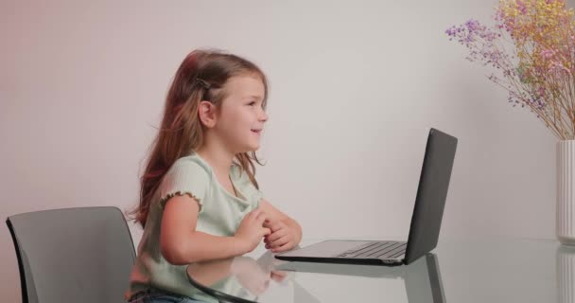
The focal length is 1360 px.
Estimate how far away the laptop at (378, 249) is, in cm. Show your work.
Edge pixels: (288, 261), (447, 133)
True span: about 35.4 cm
Apparent span = sqrt((447 - 288)^2 + (261 - 133)^2) = 204 px
Depth = focal length * true span / apparent span = 1360 * 35.4 / 204 = 236.0 cm
